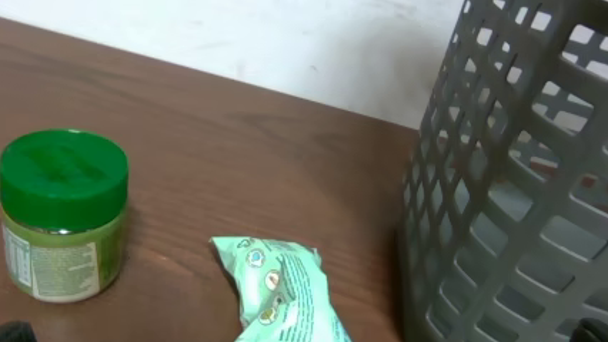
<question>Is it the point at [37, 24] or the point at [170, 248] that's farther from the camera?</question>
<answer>the point at [37, 24]</answer>
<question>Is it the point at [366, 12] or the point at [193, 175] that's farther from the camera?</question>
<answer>the point at [366, 12]</answer>
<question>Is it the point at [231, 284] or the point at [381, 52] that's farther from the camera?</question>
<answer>the point at [381, 52]</answer>
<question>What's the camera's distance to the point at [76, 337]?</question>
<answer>~24.4 cm</answer>
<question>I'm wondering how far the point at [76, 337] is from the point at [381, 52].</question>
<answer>~47.4 cm</answer>
